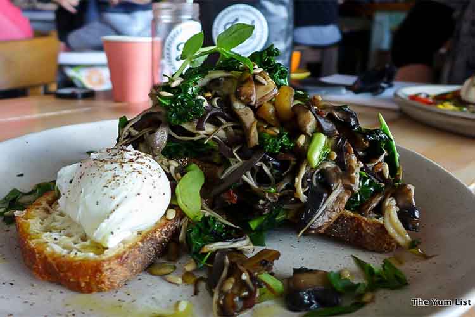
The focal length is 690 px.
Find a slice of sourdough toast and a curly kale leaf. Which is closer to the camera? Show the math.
Slice of sourdough toast: pixel (81, 252), depth ~ 40.5 cm
Curly kale leaf: pixel (183, 97), depth ~ 45.1 cm
Comparison: 40.5 < 45.1
Closer: slice of sourdough toast
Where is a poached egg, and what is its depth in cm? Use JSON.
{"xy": [114, 194], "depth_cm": 40.7}
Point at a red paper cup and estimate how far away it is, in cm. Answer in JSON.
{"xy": [129, 67], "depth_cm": 77.3}
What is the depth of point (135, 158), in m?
0.43
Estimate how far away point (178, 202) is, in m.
0.44
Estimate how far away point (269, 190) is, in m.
0.44
